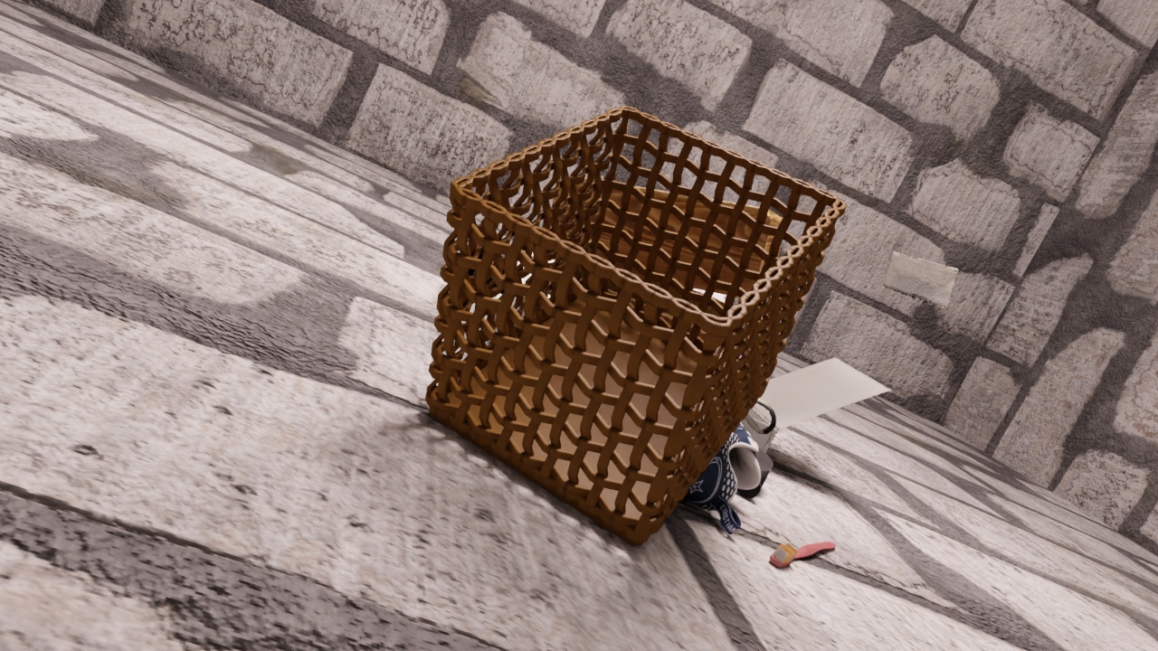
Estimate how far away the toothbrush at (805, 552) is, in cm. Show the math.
Edges: (771, 564), (833, 542)
Physical span across the view ≈ 6.4 cm
Apparent span = √((833 - 771)² + (564 - 542)²) = 66 px
Focal length ≈ 830 px
Depth = focal length × physical span / apparent span = 830 × 6.4 / 66 = 80.5 cm
